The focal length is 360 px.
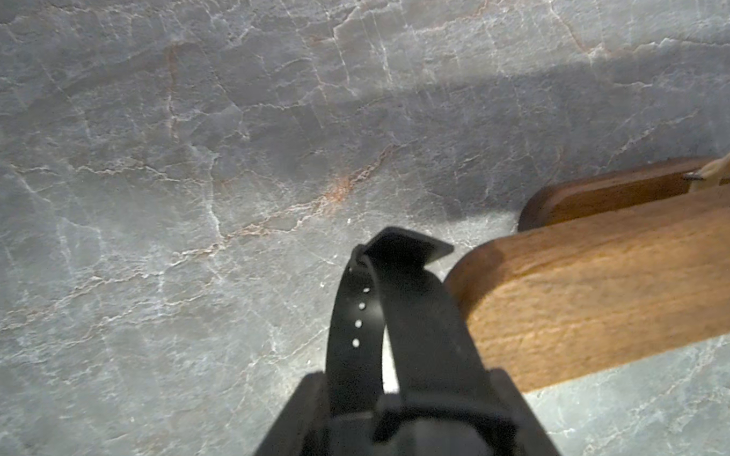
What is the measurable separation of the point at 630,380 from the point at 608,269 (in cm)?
15.3

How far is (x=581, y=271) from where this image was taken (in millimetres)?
109

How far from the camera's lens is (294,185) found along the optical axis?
187 mm

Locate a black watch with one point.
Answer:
(410, 317)

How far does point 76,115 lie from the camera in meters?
0.18

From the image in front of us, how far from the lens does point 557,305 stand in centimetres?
11.2

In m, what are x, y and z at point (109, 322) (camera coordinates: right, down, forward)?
(-0.124, 0.042, 0.195)

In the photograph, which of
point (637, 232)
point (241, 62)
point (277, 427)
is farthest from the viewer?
point (241, 62)

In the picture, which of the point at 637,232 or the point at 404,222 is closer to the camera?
the point at 637,232

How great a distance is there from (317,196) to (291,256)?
32 mm

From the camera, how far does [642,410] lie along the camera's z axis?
21.8cm

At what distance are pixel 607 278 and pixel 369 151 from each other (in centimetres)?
11.8

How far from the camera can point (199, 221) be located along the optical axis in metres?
0.19

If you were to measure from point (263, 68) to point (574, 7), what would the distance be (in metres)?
0.17

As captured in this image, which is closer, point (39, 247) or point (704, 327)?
point (704, 327)

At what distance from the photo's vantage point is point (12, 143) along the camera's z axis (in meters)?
0.18

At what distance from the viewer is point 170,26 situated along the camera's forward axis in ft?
0.56

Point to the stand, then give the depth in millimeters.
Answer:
(627, 284), 112 millimeters

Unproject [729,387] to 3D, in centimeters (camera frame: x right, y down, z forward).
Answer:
(22.9, 9.3, 21.8)
